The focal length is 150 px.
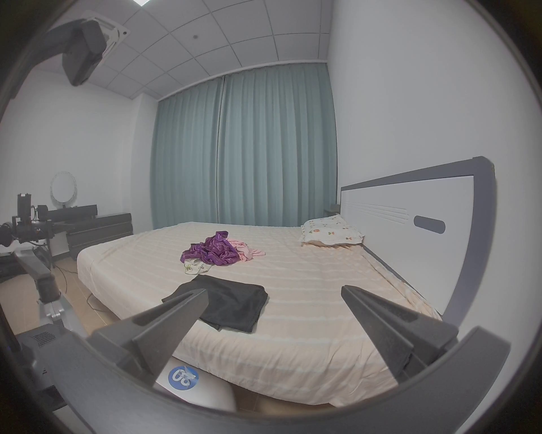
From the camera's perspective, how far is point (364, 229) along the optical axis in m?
0.878

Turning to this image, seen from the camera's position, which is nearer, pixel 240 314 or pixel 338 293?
pixel 240 314

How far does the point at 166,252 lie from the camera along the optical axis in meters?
0.828

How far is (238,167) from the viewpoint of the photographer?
201.5 cm

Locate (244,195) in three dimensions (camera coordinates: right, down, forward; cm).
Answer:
(-36.6, -31.3, 205.0)

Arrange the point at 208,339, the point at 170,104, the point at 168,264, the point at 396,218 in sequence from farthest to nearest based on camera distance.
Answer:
the point at 170,104, the point at 168,264, the point at 396,218, the point at 208,339

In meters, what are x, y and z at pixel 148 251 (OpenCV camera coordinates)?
(-0.822, 0.231, 0.793)

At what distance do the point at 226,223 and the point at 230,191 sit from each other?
475 mm

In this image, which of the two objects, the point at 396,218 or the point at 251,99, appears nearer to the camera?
the point at 396,218

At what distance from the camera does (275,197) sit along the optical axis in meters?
1.977

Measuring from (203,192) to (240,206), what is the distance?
0.676 metres

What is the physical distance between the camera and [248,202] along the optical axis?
2052mm

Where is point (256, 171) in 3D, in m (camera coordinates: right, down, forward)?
(-0.197, -0.639, 1.976)

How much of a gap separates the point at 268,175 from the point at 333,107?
1345mm

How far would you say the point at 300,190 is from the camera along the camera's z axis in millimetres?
1916

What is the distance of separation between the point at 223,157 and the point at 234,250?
5.653 ft

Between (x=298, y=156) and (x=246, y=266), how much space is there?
5.334 ft

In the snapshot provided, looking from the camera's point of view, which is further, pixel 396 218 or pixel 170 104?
pixel 170 104

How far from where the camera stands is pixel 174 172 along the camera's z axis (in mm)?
2232

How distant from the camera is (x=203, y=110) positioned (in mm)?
1987

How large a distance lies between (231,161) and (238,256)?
1.668 meters

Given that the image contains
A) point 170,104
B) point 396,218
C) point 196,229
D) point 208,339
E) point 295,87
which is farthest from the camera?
point 170,104

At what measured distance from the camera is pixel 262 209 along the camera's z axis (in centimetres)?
202.9
